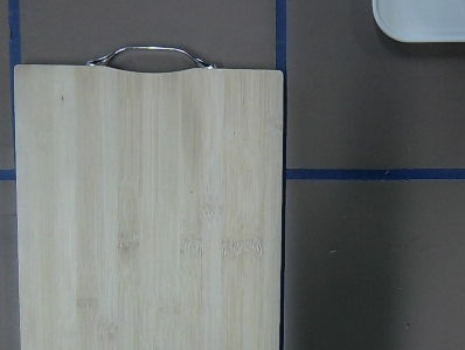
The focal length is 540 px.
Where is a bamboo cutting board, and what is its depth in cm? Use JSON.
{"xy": [148, 172], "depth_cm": 50.5}
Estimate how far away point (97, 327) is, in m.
0.519
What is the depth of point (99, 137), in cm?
50.1
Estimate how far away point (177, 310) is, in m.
0.519
